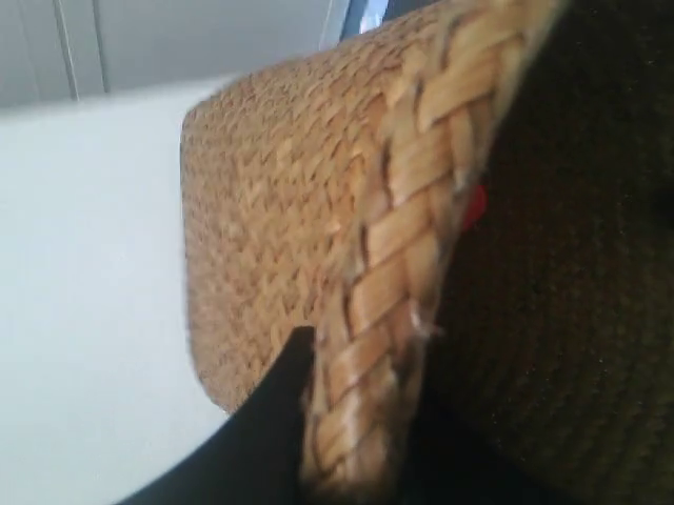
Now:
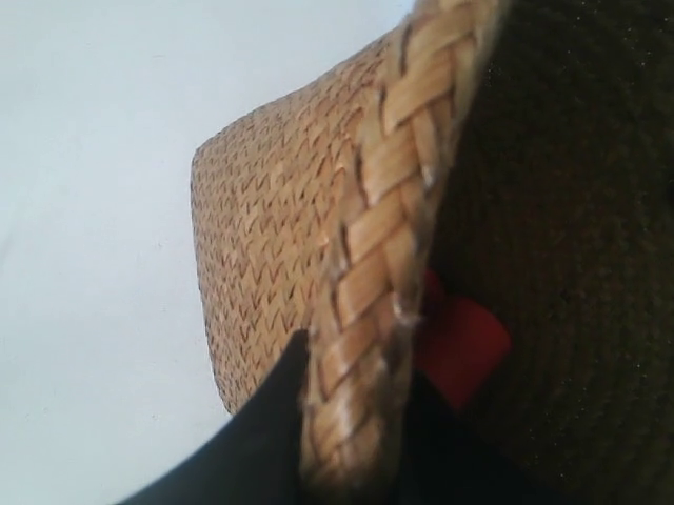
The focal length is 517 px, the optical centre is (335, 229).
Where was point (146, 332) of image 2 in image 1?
[98, 457]
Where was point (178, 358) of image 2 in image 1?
[129, 480]
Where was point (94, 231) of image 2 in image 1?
[47, 358]
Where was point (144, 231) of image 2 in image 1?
[97, 353]
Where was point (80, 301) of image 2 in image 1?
[33, 429]
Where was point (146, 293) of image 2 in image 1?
[98, 415]
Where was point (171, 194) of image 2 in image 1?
[123, 313]
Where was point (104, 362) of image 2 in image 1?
[57, 490]
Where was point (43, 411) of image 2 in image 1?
out of view
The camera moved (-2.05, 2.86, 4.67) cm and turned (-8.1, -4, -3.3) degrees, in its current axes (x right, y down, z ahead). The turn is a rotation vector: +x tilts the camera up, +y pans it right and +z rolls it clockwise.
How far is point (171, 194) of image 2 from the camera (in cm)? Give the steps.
Match in image 1: (123, 313)
Lens distortion: small
With the camera's turn undone = (123, 313) rotated by (8.1, 4, 3.3) degrees = (164, 227)
Parallax in y = 227 − 194 = 33 px
Pixels from centre = 227 − 229 = -2 px
Depth = (focal length × move down − pixels from centre × move ahead) / parallax = (517 × 2.86 − (-2) × 4.67) / 33 = (1478.62 − (-9.34)) / 33 = 1487.96 / 33 = 45.1 cm
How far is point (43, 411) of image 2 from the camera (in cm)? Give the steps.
Match in image 1: out of view, so can't triangulate
Depth ≈ 35.1 cm
